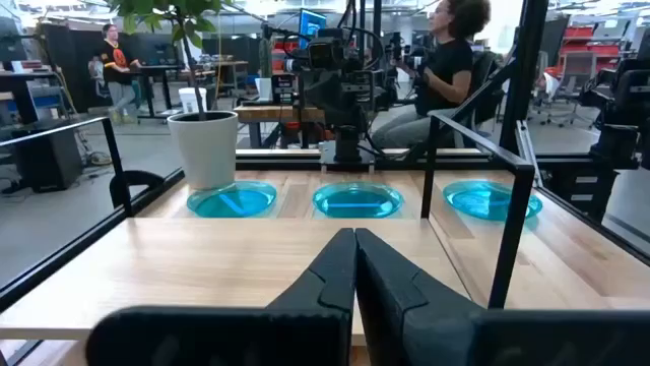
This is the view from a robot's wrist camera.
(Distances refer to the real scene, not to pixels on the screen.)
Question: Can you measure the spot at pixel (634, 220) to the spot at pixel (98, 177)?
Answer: Roughly 4.53 m.

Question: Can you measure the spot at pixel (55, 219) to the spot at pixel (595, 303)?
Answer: Roughly 3.09 m.

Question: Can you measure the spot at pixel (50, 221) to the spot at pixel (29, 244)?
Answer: Roughly 0.34 m.

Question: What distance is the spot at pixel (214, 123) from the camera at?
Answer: Roughly 0.61 m.

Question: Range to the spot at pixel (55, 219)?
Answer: Roughly 2.41 m.

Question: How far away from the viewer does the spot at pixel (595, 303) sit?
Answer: Roughly 0.35 m.

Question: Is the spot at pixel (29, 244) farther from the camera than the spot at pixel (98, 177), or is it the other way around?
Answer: The spot at pixel (98, 177).

